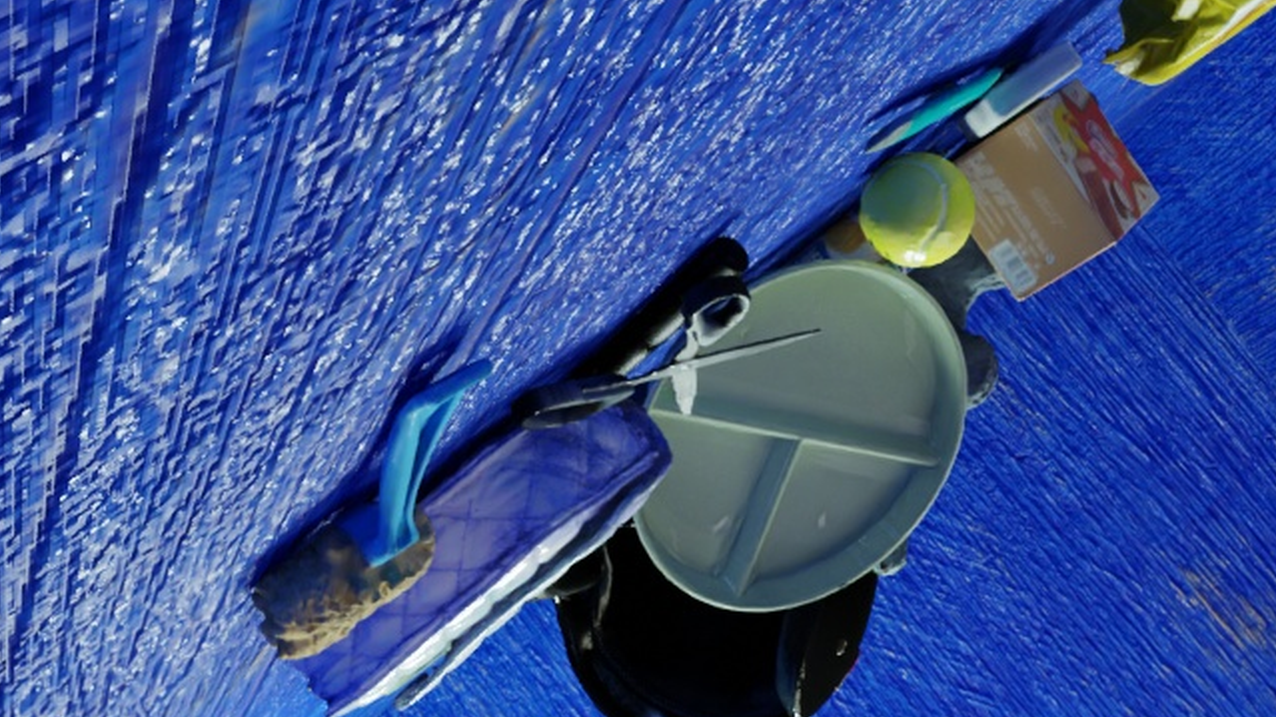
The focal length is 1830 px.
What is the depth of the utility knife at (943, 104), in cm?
92.8
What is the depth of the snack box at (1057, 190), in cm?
111.2
